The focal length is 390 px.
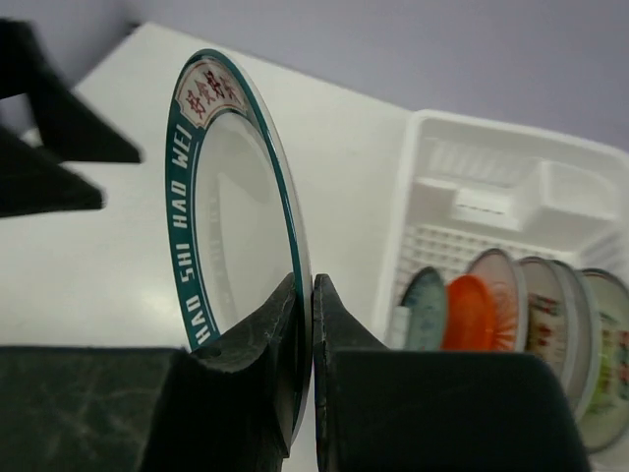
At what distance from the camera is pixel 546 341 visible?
40.1 centimetres

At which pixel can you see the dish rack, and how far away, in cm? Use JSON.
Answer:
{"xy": [491, 187], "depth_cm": 62.1}

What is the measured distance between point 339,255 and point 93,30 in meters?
0.733

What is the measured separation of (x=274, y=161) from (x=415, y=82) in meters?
0.636

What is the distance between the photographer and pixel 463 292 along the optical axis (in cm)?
48.4

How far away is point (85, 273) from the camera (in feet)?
1.918

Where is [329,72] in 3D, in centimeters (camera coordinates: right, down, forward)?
(1.0, -32.0, 75.6)

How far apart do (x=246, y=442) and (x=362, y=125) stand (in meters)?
0.698

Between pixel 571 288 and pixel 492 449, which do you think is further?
pixel 571 288

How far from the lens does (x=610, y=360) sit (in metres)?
0.398

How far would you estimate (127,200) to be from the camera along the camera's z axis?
64.2cm

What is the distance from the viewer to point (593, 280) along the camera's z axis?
43.7 cm

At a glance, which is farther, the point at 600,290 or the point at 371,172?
the point at 371,172

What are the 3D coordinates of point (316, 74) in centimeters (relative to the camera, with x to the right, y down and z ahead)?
(-1.6, -32.5, 77.7)

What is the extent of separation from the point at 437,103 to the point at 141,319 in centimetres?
60.9

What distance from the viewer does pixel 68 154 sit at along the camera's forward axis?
0.300 meters

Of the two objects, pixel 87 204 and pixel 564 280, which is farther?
pixel 564 280

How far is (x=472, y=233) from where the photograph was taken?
0.603 meters

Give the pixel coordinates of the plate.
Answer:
[231,216]
